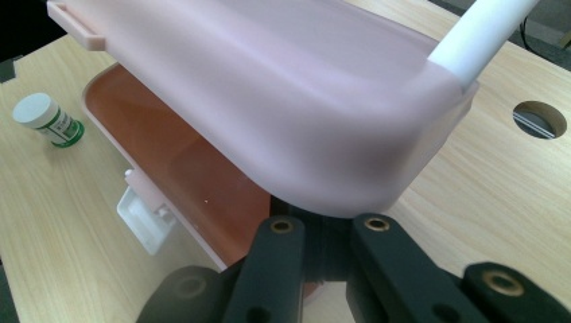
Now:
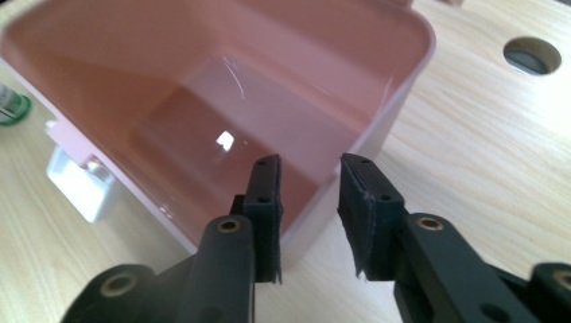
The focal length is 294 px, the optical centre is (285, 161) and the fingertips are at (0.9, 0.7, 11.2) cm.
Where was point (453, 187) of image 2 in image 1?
[460, 239]
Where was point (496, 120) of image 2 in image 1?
[503, 178]
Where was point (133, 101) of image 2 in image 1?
[176, 137]
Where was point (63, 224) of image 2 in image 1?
[106, 242]
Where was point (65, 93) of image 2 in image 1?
[125, 132]
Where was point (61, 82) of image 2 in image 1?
[123, 124]
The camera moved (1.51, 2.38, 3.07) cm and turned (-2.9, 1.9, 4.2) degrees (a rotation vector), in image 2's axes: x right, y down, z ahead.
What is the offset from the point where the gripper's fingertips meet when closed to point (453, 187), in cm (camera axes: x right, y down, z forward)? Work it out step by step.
Match in image 1: (460, 239)
Lens distortion: small
Without the rotation = (460, 239) rotated by (2.9, -1.9, -4.2) degrees = (450, 210)
Disparity in y = 210 − 187 = 23 px
Pixels from centre = 210 − 161 = 49 px
Depth = (focal length × move down − pixels from centre × move ahead) / disparity = (294 × 2.38 − 49 × 3.07) / 23 = (699.72 − 150.43) / 23 = 549.29 / 23 = 23.9 cm
Right of the camera ≈ 13.8 cm
Down from the camera ≈ 2.2 cm
From the fingertips = (right, down, depth) − fingertips = (13.8, 2.2, 23.9) − (0.9, 0.7, 11.2) = (12.9, 1.5, 12.7) cm
Would the fingertips close on that exact spot? no
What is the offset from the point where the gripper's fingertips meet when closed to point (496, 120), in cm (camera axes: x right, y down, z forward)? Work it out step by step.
Match in image 1: (503, 178)
Lens distortion: small
Without the rotation = (503, 178) rotated by (2.9, -1.9, -4.2) degrees = (488, 148)
Disparity in y = 148 − 120 = 28 px
Pixels from centre = 148 − 161 = -13 px
Depth = (focal length × move down − pixels from centre × move ahead) / disparity = (294 × 2.38 − (-13) × 3.07) / 28 = (699.72 − (-39.91)) / 28 = 739.63 / 28 = 26.4 cm
Right of the camera ≈ 19.2 cm
Down from the camera ≈ -3.7 cm
From the fingertips = (right, down, depth) − fingertips = (19.2, -3.7, 26.4) − (0.9, 0.7, 11.2) = (18.3, -4.4, 15.2) cm
Would the fingertips close on that exact spot? no
